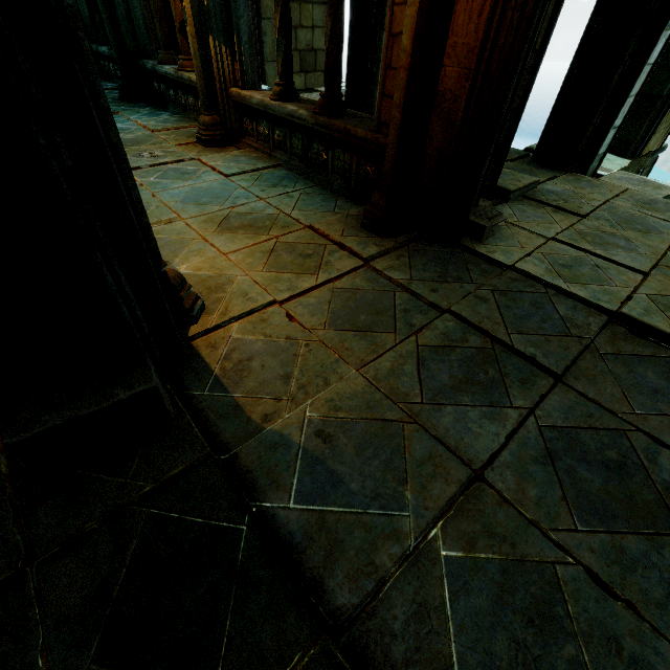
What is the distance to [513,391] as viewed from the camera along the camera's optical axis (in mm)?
2148

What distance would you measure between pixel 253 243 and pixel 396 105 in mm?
1768

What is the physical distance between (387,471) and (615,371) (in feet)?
6.05

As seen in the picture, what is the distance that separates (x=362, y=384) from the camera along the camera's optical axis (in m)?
2.07

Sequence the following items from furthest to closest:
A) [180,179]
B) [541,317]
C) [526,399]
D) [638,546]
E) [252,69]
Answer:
[252,69] > [180,179] > [541,317] > [526,399] > [638,546]

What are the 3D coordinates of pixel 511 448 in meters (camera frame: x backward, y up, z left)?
(-1.85, -0.63, -0.98)

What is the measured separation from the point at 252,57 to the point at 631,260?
5511mm

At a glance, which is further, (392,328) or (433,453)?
(392,328)

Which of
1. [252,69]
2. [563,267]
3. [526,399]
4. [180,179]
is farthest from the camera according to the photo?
[252,69]

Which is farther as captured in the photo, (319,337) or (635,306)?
(635,306)

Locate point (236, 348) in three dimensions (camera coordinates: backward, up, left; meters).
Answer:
(-2.30, -0.09, 0.68)

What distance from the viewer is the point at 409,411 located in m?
2.00

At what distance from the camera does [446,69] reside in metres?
2.71

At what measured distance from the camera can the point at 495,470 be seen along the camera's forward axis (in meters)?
1.76

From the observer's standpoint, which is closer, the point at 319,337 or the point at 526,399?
the point at 526,399

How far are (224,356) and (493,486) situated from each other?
1.75 m

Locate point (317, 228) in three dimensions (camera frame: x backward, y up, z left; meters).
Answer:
(-3.56, 1.13, 0.18)

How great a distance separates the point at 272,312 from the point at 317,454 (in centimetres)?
124

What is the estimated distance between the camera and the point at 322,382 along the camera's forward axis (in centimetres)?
212

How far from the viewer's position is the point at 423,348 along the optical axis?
2.39m

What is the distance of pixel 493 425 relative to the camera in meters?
1.96

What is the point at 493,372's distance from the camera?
2.26m

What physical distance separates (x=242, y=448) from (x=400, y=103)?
297cm
